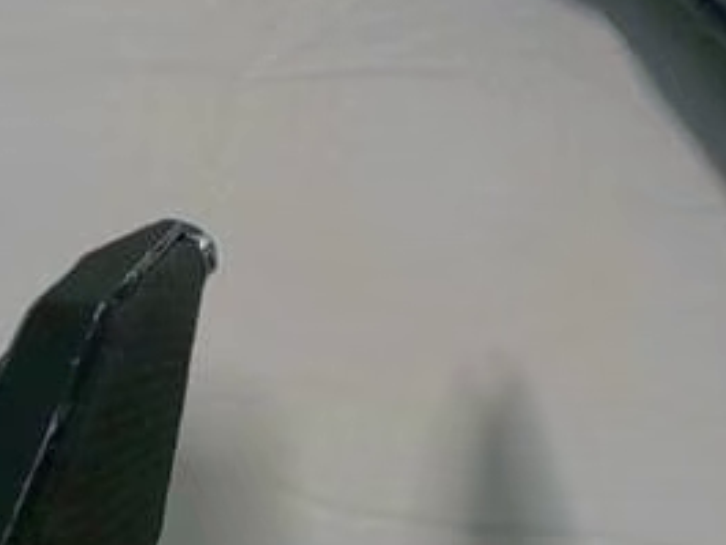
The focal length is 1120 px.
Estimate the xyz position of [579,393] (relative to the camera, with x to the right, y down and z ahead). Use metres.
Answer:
(0.043, 0.023, 0.222)

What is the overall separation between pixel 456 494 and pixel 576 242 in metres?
0.058

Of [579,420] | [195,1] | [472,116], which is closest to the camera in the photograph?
[579,420]

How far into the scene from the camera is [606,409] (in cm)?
21.9

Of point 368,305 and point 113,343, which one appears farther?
point 368,305

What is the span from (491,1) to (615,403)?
4.19 inches

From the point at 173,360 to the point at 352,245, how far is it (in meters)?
0.146

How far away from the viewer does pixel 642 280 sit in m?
0.228

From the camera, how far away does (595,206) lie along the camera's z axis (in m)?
0.237

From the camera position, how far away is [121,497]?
9.0cm

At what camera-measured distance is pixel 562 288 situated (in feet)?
0.761

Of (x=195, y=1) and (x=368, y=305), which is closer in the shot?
(x=368, y=305)

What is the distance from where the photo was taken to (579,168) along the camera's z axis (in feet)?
0.795

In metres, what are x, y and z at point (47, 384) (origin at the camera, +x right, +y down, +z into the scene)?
(-0.022, 0.008, 0.083)

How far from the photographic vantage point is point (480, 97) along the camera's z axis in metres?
0.258

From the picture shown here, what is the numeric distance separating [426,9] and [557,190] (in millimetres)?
63

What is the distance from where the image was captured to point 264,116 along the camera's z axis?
272mm

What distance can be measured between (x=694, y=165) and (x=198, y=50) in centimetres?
13.0

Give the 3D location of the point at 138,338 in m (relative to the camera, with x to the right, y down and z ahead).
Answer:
(-0.018, 0.005, 0.094)

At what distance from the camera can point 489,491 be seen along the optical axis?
21.9 cm

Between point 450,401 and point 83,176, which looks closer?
point 450,401

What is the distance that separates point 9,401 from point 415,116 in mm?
188

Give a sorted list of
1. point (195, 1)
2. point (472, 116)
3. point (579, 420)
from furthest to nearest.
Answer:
point (195, 1), point (472, 116), point (579, 420)
